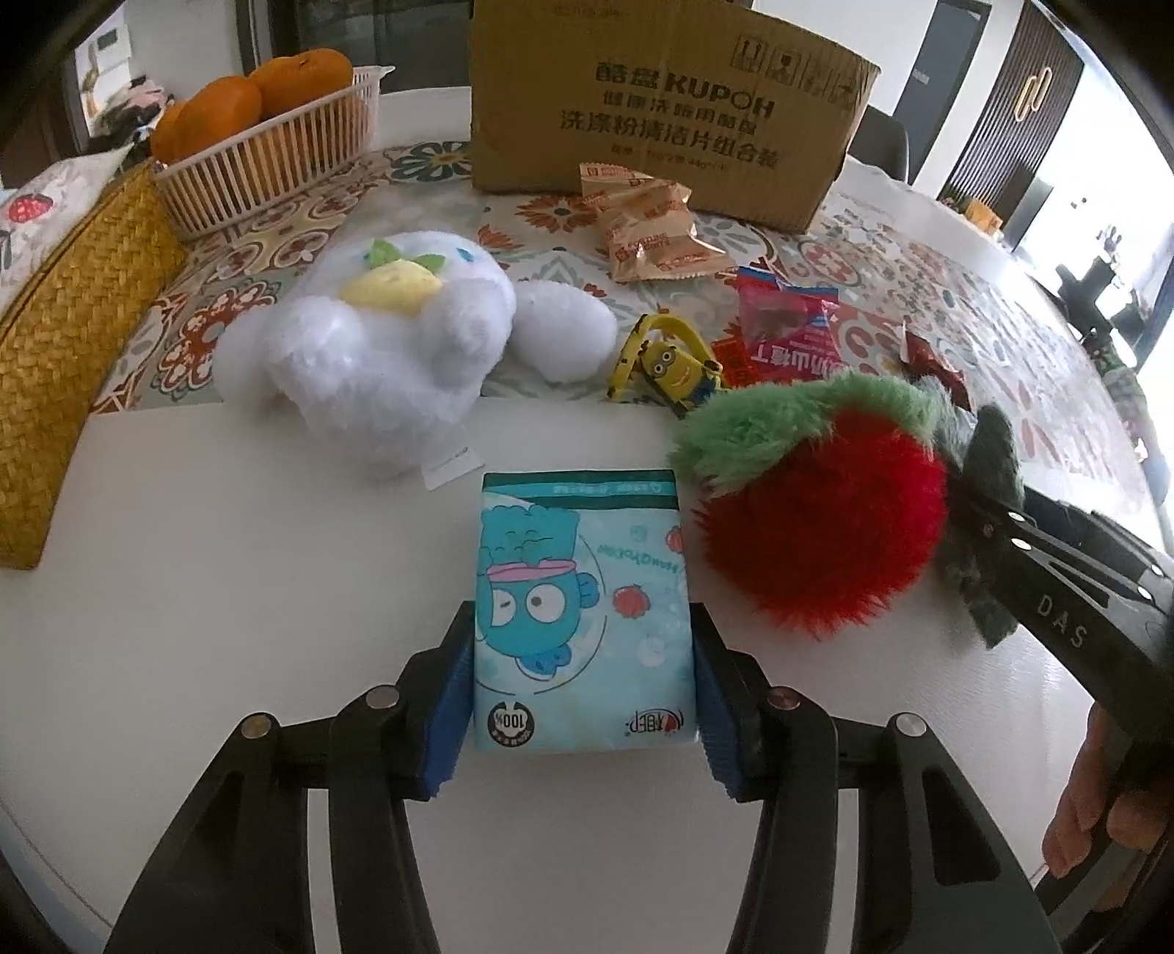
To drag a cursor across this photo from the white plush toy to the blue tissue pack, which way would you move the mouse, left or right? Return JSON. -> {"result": "right"}
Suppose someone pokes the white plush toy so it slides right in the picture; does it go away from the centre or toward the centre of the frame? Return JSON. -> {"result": "toward the centre"}
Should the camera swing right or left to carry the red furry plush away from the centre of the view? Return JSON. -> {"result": "left"}
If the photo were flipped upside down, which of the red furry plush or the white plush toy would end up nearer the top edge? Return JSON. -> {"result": "the red furry plush"}
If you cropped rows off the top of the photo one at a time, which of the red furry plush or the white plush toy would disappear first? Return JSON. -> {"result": "the white plush toy"}
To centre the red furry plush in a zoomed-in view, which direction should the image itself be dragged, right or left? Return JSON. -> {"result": "left"}
